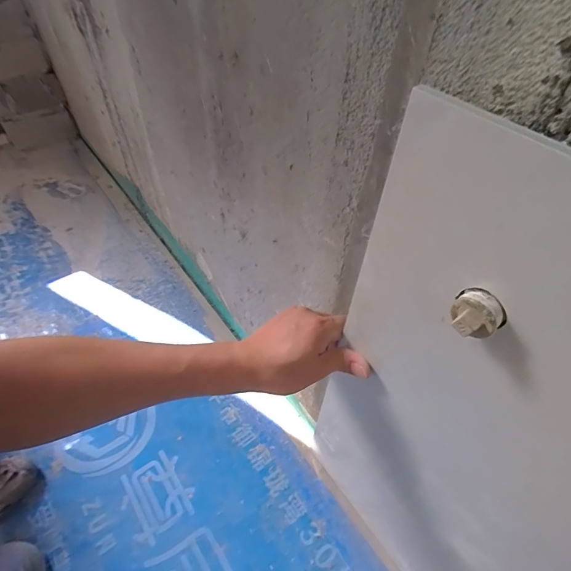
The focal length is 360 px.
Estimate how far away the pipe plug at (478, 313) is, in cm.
20.4
